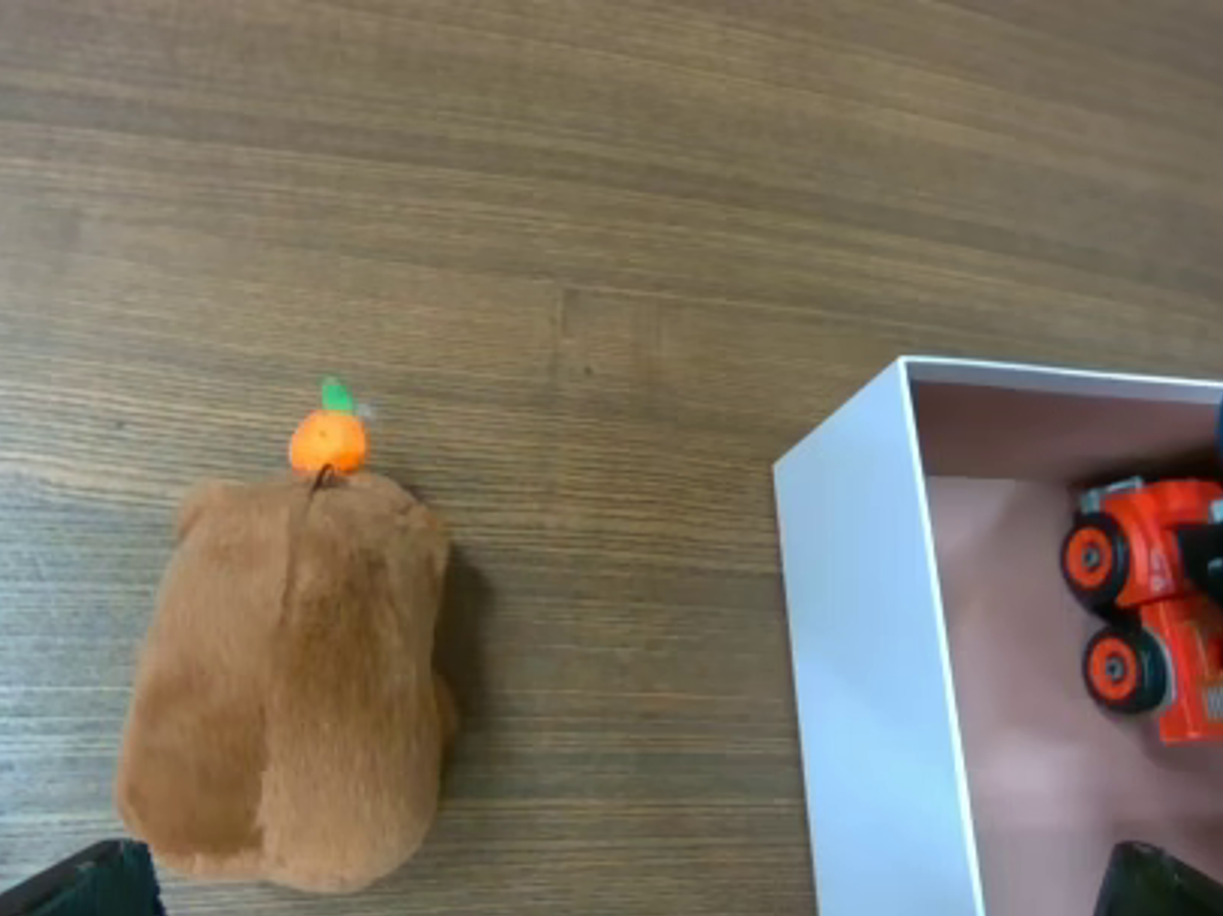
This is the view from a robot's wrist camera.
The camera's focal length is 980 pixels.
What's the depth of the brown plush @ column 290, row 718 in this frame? 0.214 m
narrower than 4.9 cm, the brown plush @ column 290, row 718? No
